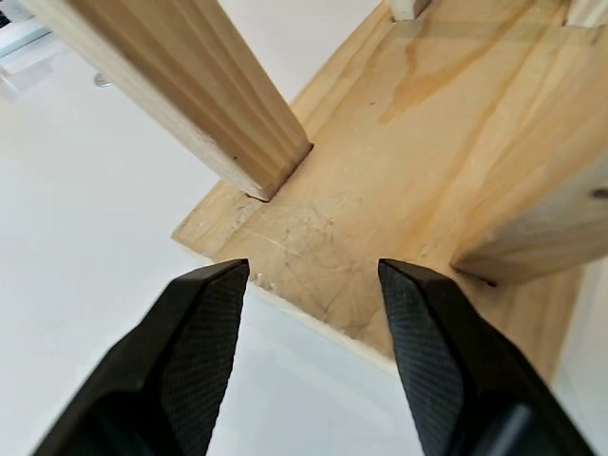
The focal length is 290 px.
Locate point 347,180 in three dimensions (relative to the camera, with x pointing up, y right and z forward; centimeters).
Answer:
(3.3, 1.8, 13.8)

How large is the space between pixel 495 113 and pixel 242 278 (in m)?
0.138

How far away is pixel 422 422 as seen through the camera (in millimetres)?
67

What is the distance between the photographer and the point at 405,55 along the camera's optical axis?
0.566 ft

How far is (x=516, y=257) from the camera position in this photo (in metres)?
0.086

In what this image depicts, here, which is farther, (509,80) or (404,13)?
(404,13)

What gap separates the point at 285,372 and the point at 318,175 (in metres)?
0.092

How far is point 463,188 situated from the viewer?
0.121 meters

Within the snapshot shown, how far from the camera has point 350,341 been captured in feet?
0.360

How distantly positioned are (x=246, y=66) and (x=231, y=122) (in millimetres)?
23

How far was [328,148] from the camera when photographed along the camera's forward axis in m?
0.151

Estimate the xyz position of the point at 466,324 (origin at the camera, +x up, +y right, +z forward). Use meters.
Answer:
(-0.016, 0.033, 0.061)

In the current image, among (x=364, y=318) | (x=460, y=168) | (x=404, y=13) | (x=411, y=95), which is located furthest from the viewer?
(x=404, y=13)

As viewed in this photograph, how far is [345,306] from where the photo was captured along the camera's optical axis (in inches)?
4.30

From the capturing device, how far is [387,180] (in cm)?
13.2

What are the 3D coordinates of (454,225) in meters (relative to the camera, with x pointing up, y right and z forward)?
(0.009, 0.057, 0.114)

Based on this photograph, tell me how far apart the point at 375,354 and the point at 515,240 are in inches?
2.29

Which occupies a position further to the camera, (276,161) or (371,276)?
(276,161)

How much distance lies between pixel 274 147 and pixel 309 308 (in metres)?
0.077

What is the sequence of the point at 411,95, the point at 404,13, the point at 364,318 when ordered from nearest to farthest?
the point at 364,318 → the point at 411,95 → the point at 404,13

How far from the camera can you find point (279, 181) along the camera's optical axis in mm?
144

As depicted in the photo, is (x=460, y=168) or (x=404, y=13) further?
(x=404, y=13)

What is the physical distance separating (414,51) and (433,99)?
46mm
